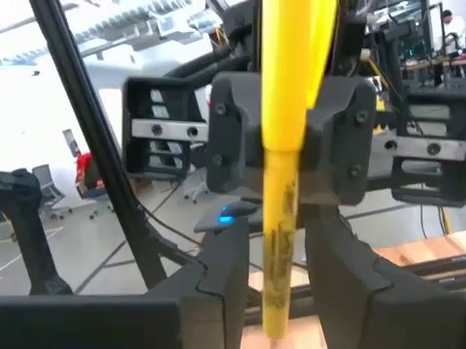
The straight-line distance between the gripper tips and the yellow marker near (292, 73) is 5 cm.
